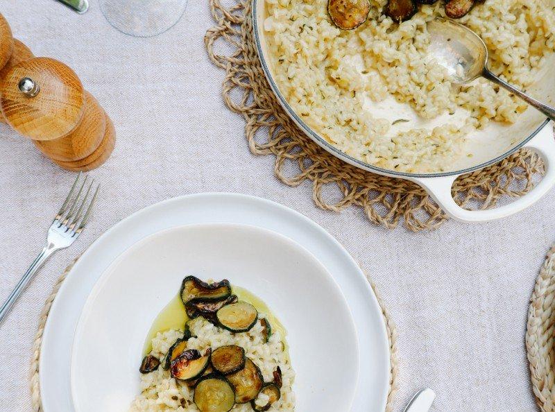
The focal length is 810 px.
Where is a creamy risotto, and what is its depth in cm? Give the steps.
Position in the image: (216, 355)
Opposite edges: (142, 361), (288, 351)
Span in the image = √((288 − 142)² + (361 − 351)²) = 146 px
Physical span ≈ 12.0 cm
Distance from the camera = focal length × physical span / span in the image = 810 × 12.0 / 146 = 66.6 cm
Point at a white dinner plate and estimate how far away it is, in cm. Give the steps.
Position in the image: (214, 261)
Opposite edges: (81, 315), (349, 311)
Span in the image = √((349 − 81)² + (315 − 311)²) = 268 px
Physical span ≈ 22.2 cm
Distance from the camera = focal length × physical span / span in the image = 810 × 22.2 / 268 = 67.1 cm
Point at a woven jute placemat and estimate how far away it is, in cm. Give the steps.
Position in the image: (61, 279)
Opposite edges: (33, 342), (394, 345)
Span in the image = √((394 − 33)² + (345 − 342)²) = 361 px
Physical span ≈ 29.5 cm
Distance from the camera = focal length × physical span / span in the image = 810 × 29.5 / 361 = 66.2 cm
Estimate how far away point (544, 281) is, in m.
0.723
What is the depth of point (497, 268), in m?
0.731
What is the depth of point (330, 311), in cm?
66.7
